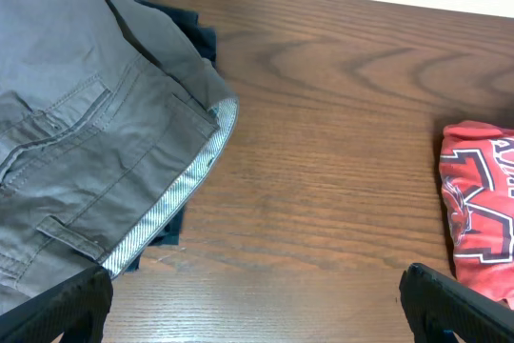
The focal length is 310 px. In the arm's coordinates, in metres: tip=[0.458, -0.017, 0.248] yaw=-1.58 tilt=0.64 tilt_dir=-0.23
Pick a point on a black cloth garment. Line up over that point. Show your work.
Black cloth garment: at (201, 34)
Spot straight below the gripper: (218, 239)
Error right in the picture ≈ -0.029 m
Error up in the picture ≈ 0.224 m
Picture right, in the arm's axes = (cos(yaw), sin(yaw)) = (cos(-1.58), sin(-1.58)) = (-0.009, -1.000)
Picture up, in the arm's axes = (-sin(yaw), cos(yaw)) = (1.000, -0.009)
Move = error right × picture right + error up × picture up = -0.029 × (-0.009, -1.000) + 0.224 × (1.000, -0.009) = (0.224, 0.027) m
Target = tip + move = (0.458, -0.017) + (0.224, 0.027) = (0.682, 0.010) m
Length of the move = √(0.224² + 0.027²) = 0.226 m
Already lined up (within 0.02 m)? 0.226 ≥ 0.02, so no
